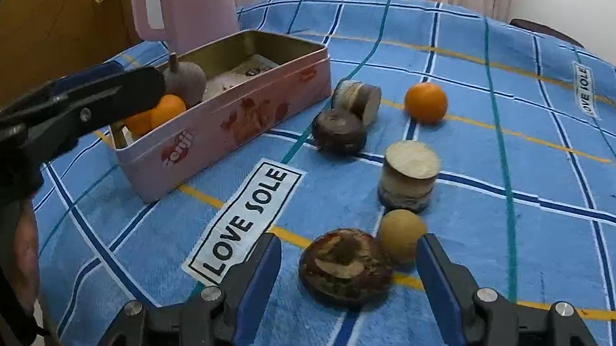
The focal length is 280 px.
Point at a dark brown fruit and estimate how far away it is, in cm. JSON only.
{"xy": [344, 266], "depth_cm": 11.2}
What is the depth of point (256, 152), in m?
0.202
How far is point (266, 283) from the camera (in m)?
0.095
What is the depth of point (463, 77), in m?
0.298
